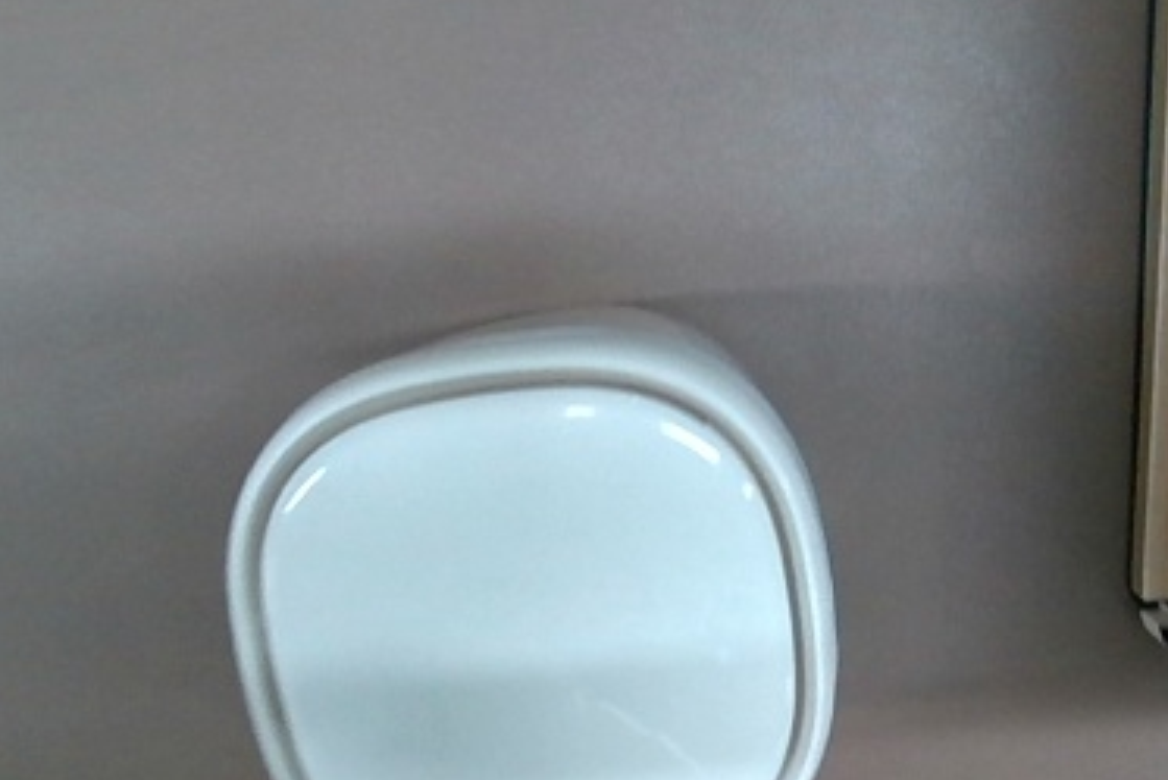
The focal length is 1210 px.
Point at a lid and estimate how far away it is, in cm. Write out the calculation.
Pixel: (527, 574)
Endpoints: (243, 669), (829, 567)
Size in pixels = √((829 − 243)² + (669 − 567)²) = 595 px
Physical size ≈ 13.1 cm
Depth = focal length × physical size / size in pixels = 1210 × 13.1 / 595 = 26.6 cm
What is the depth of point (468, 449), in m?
0.255
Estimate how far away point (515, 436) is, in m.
0.254
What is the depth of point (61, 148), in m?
0.368
